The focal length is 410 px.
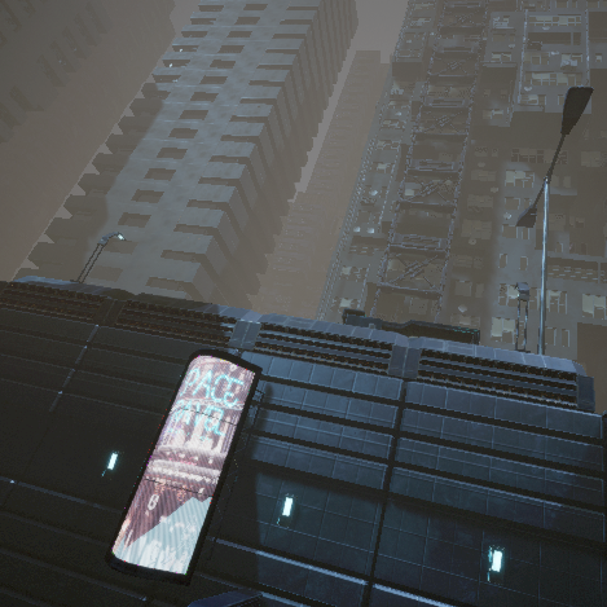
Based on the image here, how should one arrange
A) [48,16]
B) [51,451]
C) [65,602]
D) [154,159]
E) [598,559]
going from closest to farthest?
[598,559] → [65,602] → [51,451] → [154,159] → [48,16]

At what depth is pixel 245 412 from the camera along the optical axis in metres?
13.3

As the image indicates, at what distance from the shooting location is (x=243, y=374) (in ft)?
48.1

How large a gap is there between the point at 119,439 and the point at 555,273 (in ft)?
104

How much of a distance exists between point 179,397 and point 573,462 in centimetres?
1263

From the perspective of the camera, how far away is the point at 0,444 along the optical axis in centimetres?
1508

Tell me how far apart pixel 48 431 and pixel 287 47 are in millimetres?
51011

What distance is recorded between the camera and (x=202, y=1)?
6131 cm

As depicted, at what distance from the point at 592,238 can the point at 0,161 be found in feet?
286

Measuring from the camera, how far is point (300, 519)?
465 inches

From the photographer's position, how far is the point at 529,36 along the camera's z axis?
40998 millimetres

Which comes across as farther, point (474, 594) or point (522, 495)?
point (522, 495)

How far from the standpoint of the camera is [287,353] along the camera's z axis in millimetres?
14991

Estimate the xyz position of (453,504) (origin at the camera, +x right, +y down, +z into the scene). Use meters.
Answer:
(4.29, 5.75, 11.04)

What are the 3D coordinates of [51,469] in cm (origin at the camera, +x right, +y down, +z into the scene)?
(-849, 566, 1421)

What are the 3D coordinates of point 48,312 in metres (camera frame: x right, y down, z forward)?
(-10.52, 0.49, 18.12)

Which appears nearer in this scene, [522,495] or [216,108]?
[522,495]

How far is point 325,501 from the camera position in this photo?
1194 cm

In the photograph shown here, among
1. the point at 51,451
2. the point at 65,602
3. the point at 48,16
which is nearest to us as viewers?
the point at 65,602

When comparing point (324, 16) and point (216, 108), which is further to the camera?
point (324, 16)

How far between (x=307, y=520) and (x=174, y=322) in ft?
29.7

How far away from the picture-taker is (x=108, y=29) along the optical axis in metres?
65.5

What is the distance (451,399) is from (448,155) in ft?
97.0
